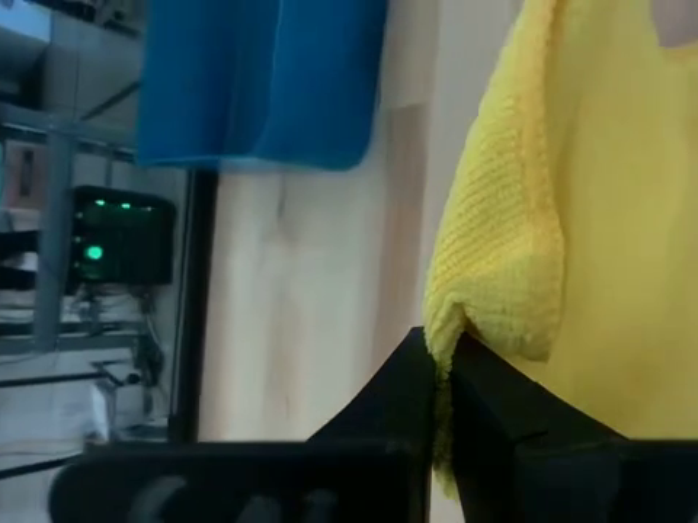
Okay, the point at (239, 329) versus the point at (477, 207): which one's closer to the camera? -> the point at (477, 207)
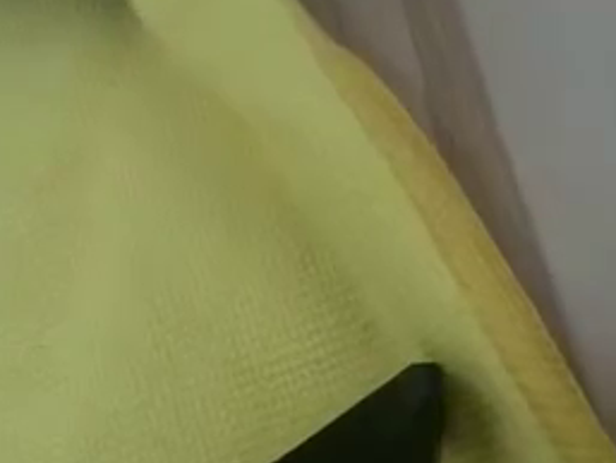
Okay, the point at (121, 454) versus the point at (401, 212): which one's closer to the camera? -> the point at (401, 212)
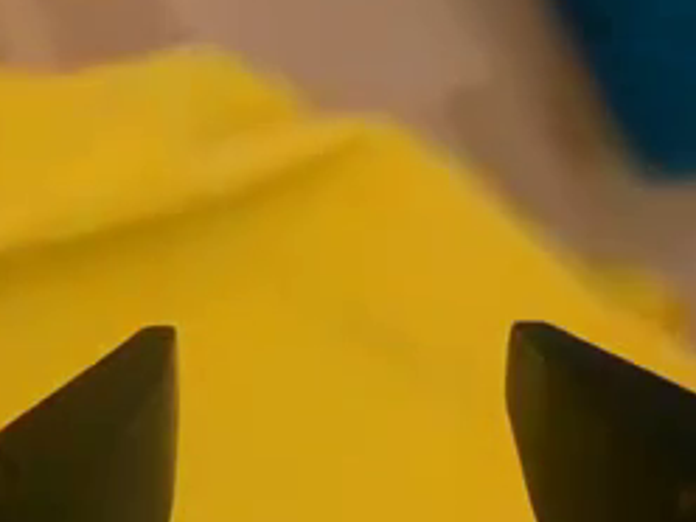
Okay, the point at (610, 189) versus the point at (419, 503): which one's closer to the camera? -> the point at (419, 503)
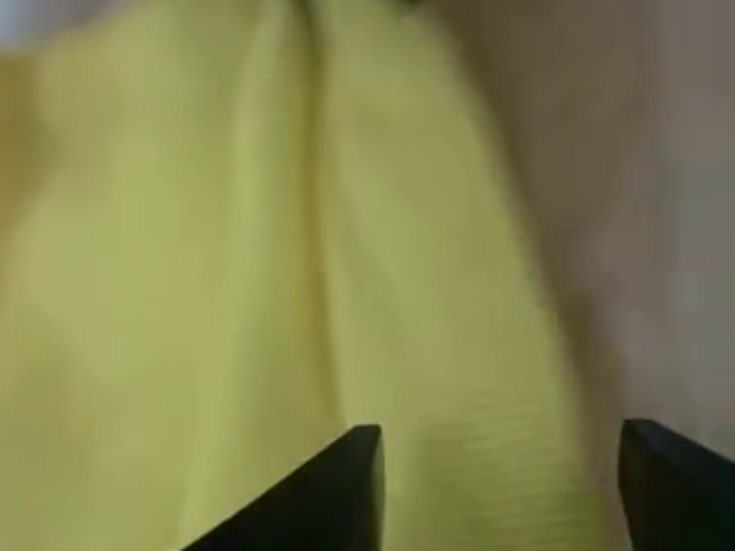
Okay, the point at (438, 151) versus the point at (26, 425): which one's closer to the camera? -> the point at (438, 151)
